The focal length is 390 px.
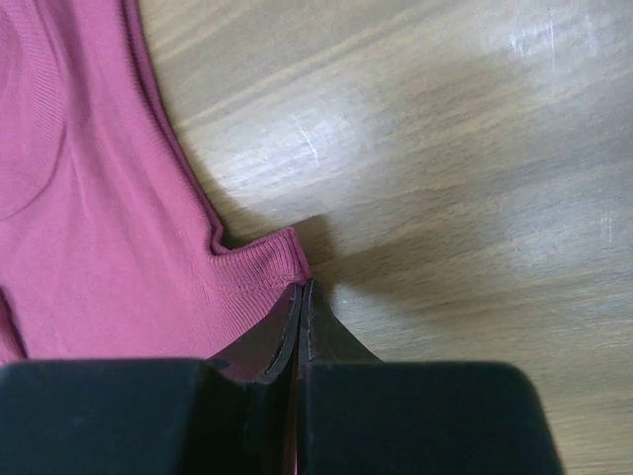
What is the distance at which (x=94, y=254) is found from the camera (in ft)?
0.66

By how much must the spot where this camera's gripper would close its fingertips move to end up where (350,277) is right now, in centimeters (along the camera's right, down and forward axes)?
(1.8, -0.4, 0.6)

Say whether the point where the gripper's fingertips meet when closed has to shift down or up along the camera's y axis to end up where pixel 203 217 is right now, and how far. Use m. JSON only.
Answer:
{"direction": "up", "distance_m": 0.029}

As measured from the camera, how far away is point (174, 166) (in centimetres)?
16.2

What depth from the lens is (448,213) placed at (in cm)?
13.5

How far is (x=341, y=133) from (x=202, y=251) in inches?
3.06

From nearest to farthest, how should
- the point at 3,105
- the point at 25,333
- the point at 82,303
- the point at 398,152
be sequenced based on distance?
the point at 398,152, the point at 3,105, the point at 82,303, the point at 25,333

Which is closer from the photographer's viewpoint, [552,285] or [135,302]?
[552,285]

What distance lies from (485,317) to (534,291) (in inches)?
0.75

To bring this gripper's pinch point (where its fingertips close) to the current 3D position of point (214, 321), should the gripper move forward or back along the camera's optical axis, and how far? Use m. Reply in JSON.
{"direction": "forward", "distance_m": 0.035}

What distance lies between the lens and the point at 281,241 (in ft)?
0.48

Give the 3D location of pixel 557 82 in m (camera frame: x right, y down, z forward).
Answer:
(0.070, -0.046, 0.113)

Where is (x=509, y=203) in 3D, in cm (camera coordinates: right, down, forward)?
(6.3, -1.2, 12.7)

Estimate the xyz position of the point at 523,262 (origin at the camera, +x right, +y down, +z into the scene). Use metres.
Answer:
(0.069, 0.008, 0.132)

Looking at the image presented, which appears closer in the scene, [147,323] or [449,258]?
[449,258]

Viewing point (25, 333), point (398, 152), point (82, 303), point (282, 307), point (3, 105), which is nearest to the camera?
point (282, 307)

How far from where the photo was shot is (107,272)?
0.663 ft

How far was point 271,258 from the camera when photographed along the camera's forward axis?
153 mm

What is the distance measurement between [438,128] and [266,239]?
2.88 inches

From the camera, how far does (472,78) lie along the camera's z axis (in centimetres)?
12.0

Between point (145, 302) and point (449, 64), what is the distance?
0.570ft

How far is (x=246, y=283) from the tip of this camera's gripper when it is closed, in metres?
0.03

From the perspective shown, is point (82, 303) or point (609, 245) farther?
point (82, 303)

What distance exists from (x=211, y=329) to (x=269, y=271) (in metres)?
0.05

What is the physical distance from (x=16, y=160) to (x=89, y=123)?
0.06 m

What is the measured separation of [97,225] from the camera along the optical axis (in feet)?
0.63

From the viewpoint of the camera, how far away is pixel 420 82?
0.410 ft
